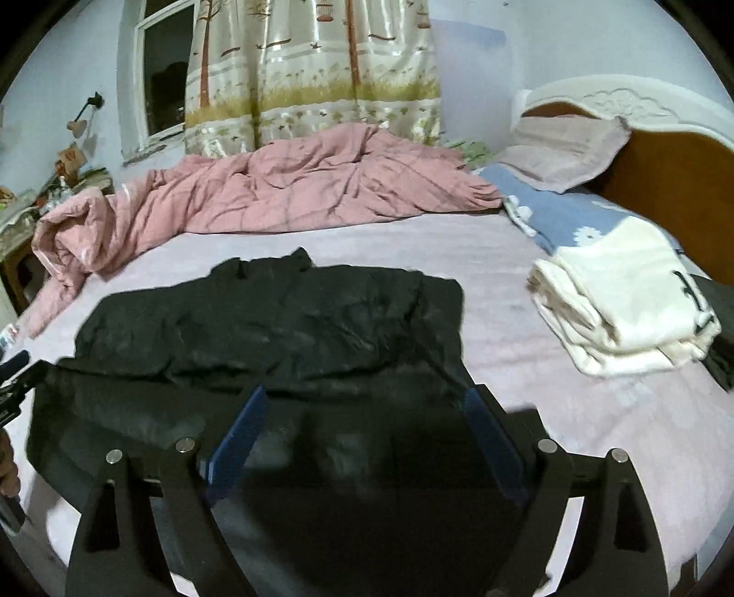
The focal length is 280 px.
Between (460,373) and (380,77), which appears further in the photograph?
(380,77)

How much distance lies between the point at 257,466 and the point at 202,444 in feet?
0.305

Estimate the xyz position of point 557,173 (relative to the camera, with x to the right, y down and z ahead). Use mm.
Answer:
(519, -365, 564)

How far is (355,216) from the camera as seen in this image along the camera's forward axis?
57.5 centimetres

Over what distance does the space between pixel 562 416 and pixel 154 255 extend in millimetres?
850

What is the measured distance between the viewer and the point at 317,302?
295 mm

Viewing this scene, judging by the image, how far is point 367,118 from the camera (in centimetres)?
107.6

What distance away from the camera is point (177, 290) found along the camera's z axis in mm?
342

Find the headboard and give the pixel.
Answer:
(664, 174)

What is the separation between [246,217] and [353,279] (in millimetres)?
418

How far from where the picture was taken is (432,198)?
0.596 metres

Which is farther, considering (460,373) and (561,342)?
(561,342)

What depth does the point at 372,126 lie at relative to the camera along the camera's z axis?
0.770 metres

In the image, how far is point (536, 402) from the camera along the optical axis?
0.222 meters

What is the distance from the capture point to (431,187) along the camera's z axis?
0.587m

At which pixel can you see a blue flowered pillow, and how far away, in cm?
(564, 215), 47.1 cm

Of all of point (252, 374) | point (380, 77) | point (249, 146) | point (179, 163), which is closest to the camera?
point (252, 374)

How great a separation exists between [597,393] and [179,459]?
13.22 inches

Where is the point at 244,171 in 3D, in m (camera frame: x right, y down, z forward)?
(-0.357, -0.407, 0.708)
